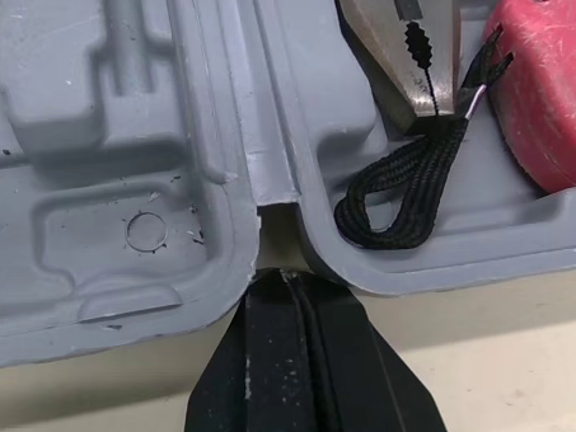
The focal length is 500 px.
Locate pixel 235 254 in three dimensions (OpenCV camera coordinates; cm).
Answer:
(-0.9, 0.6, 8.1)

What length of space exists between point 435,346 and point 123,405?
0.062 meters

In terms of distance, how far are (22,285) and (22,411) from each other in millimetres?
23

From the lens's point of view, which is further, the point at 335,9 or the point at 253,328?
the point at 335,9

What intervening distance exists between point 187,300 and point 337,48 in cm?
5.9

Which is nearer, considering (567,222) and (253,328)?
(253,328)

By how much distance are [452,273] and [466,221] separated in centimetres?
1.8

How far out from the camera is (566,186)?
0.104 meters

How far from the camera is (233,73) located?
0.307 feet

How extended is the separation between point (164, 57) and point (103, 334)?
0.054 meters

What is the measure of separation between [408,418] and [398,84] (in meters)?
0.065

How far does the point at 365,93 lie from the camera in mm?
101

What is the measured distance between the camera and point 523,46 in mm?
106

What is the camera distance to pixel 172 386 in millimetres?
92

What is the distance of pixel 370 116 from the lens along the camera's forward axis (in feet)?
0.325

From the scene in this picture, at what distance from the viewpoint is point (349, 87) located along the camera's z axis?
100 millimetres

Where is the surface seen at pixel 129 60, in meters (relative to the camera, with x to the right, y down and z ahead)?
(-0.031, -0.030, 0.096)

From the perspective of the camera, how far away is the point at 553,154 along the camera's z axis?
0.103 m

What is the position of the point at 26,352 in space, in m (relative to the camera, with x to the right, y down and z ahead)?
(-0.040, 0.021, 0.073)

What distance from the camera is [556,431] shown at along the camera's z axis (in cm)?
9.9
